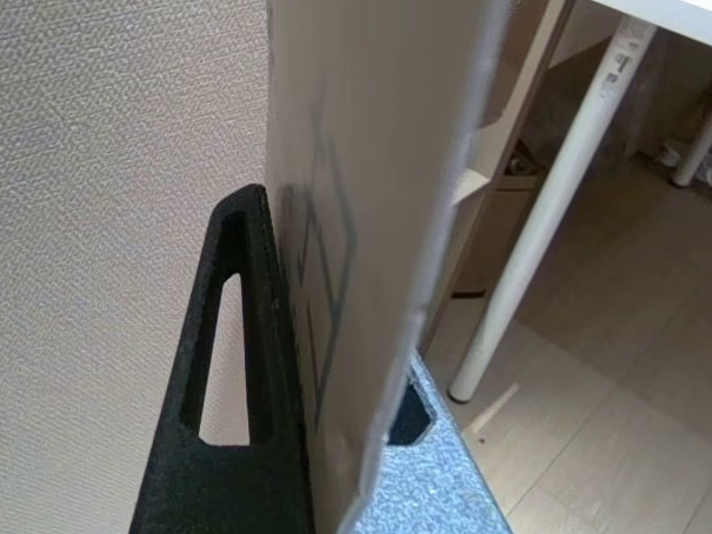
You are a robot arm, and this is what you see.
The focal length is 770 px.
Report the depth value at the surface at <689, 379>.
1.51 metres.
More than 0.08 metres between the camera and the surface at <106, 212>?
yes
need distance the surface at <689, 379> to the surface at <106, 212>
Roughly 1.50 metres in a straight line.
Which one is farther, camera-wise: the surface at <567, 294> or the surface at <613, 151>?
Farther: the surface at <613, 151>
